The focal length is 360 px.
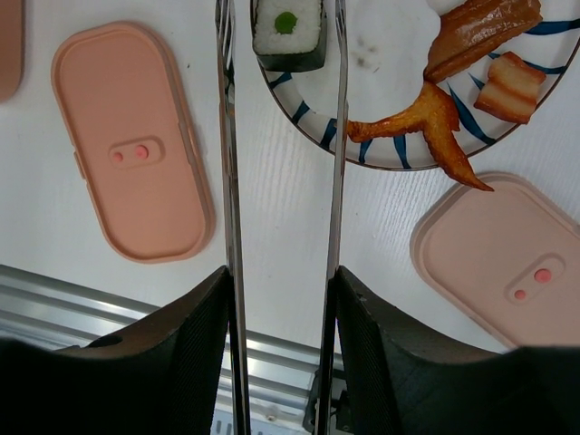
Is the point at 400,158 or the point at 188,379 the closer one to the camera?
the point at 188,379

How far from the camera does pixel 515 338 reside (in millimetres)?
285

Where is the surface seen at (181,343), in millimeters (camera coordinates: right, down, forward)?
(-23, 26, 74)

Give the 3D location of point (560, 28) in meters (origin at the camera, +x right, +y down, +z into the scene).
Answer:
(0.164, -0.117, 0.214)

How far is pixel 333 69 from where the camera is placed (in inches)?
8.87

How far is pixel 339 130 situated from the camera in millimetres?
237

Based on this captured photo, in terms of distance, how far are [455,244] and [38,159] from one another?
35.1 cm

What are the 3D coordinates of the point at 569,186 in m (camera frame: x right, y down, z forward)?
(0.198, -0.024, 0.249)

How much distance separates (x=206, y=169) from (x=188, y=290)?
113 mm

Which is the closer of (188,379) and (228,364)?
(188,379)

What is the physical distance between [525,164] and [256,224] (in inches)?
8.00

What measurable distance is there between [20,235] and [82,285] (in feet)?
0.242

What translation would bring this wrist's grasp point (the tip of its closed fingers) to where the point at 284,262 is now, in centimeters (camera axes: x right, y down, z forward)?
(-0.1, 1.5, 14.9)

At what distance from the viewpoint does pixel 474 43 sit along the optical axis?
214mm

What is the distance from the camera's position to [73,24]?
265 millimetres

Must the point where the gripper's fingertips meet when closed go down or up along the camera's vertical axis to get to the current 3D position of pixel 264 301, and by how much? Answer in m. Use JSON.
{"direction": "down", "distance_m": 0.051}

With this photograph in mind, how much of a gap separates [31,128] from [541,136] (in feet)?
1.293

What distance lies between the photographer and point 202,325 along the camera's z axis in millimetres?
91

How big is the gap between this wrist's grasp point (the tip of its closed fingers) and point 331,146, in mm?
128

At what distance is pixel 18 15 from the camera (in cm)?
26.0

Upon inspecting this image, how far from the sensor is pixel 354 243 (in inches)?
11.19

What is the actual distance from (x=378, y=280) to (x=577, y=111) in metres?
0.180

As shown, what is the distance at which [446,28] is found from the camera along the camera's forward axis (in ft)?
0.700

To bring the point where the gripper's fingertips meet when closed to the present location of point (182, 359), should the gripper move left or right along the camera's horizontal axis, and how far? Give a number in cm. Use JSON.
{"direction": "left", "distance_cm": 1.9}

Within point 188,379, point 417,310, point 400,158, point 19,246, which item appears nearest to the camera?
point 188,379

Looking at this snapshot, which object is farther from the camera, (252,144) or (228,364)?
(228,364)

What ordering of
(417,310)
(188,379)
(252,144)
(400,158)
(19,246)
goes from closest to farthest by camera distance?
1. (188,379)
2. (400,158)
3. (252,144)
4. (417,310)
5. (19,246)
